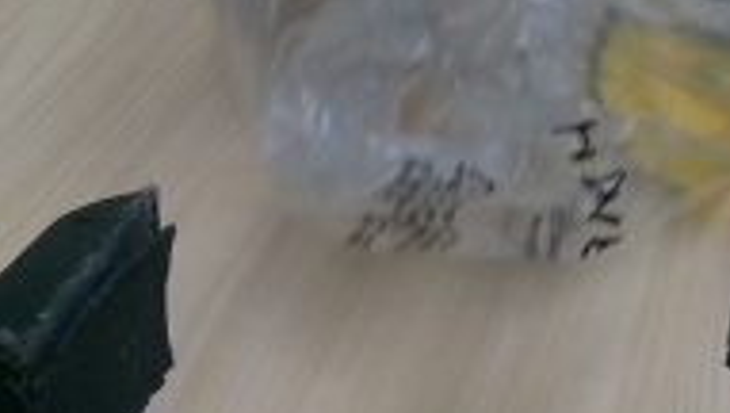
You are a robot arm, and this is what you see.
Q1. How far is pixel (32,70) from where the picture was taken? Tell me briefly.
A1. About 0.335 m.

Q2. From where the camera stands, is pixel (380,369) or pixel (24,55) closer? Answer in a sentence.
A2. Pixel (380,369) is nearer.

Q3. How far apart are pixel (32,70) and pixel (410,154) in real space, point to point? Tell me briefly.
A3. 0.195 m or so.

Q4. Quick one: how much further out is pixel (21,112) than pixel (410,154)? Tell me briefly.
A4. 0.109 m.

